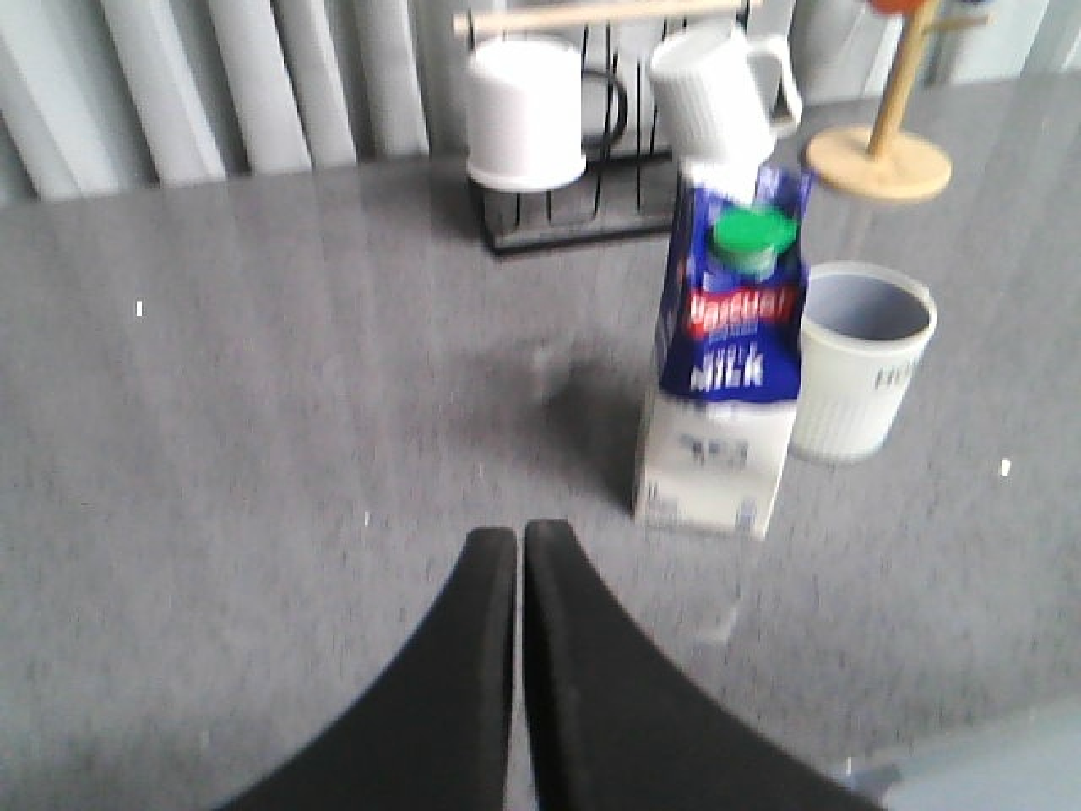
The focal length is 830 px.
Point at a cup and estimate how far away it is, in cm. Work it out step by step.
Location: (869, 316)
Edge pixels: (842, 460), (879, 268)
Span in the image = sqrt((879 - 842)^2 + (460 - 268)^2) = 196 px
Real span: about 12.0 cm
Distance = focal length * real span / span in the image = 830 * 12.0 / 196 = 50.8 cm
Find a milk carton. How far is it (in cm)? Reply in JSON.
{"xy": [718, 414], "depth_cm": 40.7}
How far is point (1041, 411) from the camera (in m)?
0.53
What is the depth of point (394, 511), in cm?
48.4
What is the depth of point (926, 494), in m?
0.49
